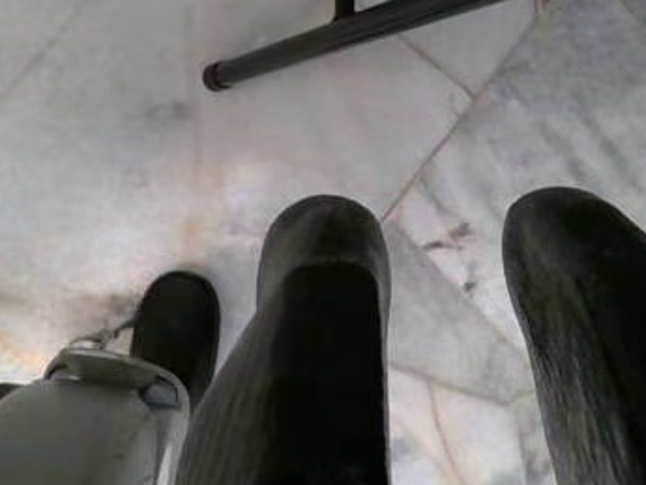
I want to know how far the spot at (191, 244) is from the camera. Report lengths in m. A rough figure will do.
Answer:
It's about 0.67 m away.
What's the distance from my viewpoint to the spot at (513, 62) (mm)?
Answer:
The depth is 682 mm.
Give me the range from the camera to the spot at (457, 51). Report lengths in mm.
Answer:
677 mm.
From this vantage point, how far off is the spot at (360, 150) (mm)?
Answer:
675 mm, roughly.
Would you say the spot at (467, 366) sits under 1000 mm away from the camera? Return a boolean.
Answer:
true
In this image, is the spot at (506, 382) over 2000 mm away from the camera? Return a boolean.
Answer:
false
